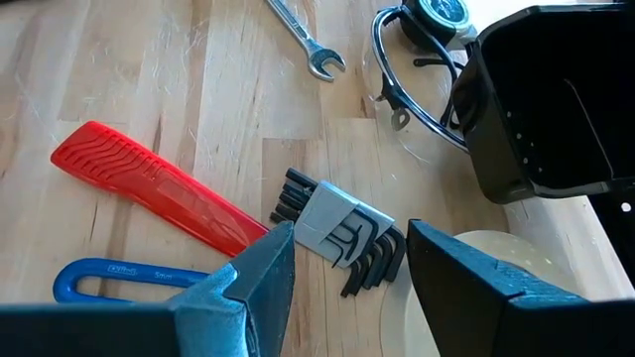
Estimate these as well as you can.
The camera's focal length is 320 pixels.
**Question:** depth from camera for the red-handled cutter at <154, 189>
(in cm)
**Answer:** 18.6

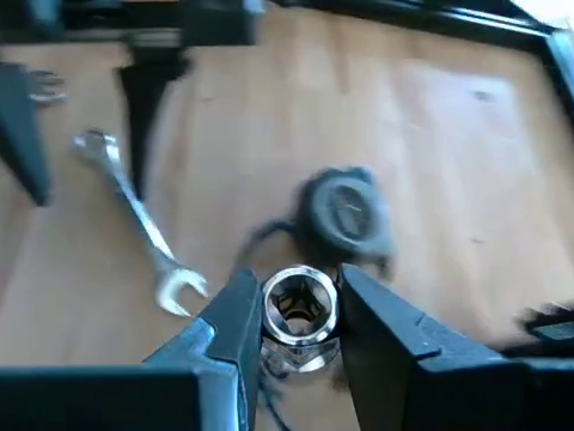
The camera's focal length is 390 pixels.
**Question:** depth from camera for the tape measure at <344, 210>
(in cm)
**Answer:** 24.4

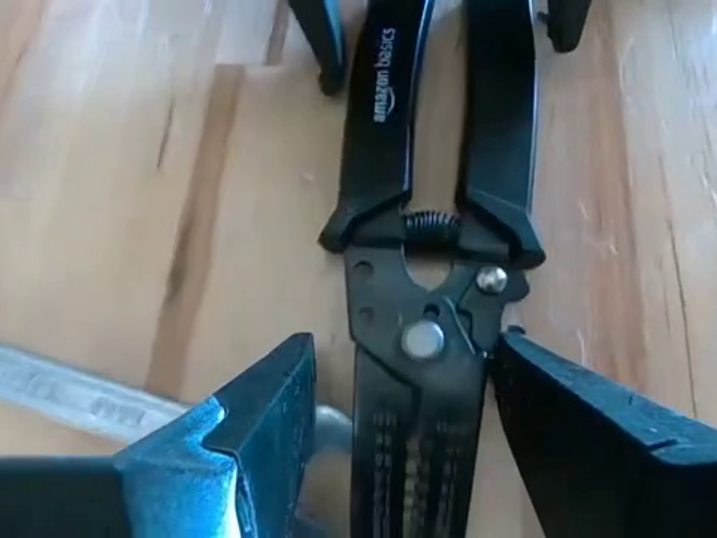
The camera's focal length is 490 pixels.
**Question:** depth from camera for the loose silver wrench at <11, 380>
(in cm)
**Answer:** 11.6

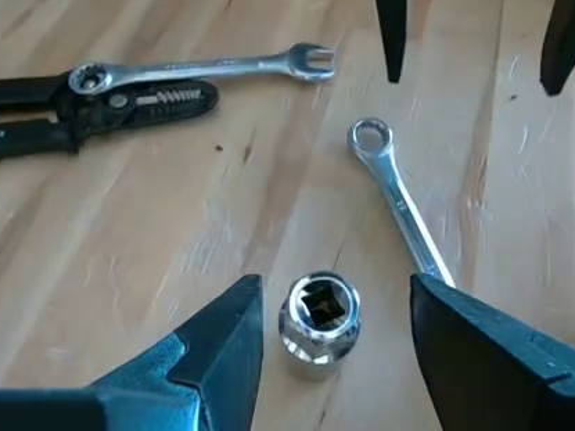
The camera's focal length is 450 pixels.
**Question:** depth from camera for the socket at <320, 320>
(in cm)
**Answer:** 13.5

